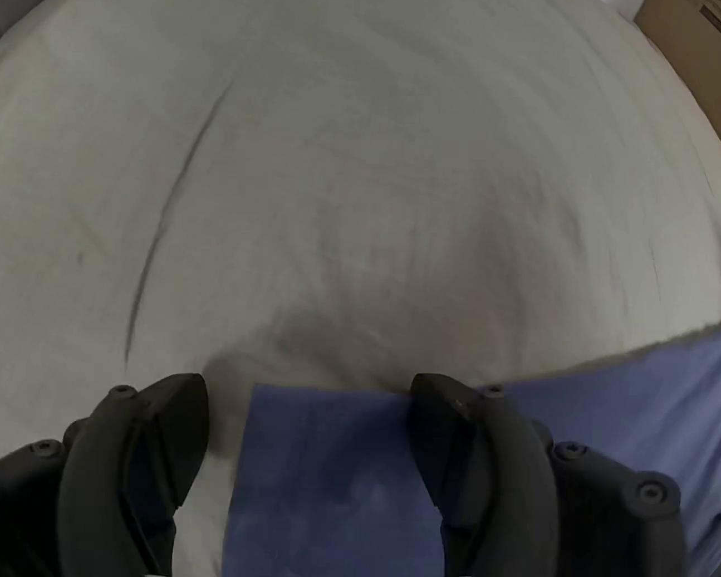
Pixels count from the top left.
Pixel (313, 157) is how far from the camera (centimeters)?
13.7 cm
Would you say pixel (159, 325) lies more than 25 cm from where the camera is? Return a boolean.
false
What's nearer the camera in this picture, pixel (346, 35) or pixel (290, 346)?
pixel (290, 346)
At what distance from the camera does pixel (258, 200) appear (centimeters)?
12.7 cm
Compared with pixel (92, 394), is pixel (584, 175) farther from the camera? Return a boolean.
true
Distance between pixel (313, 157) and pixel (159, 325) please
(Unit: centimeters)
10.1 cm
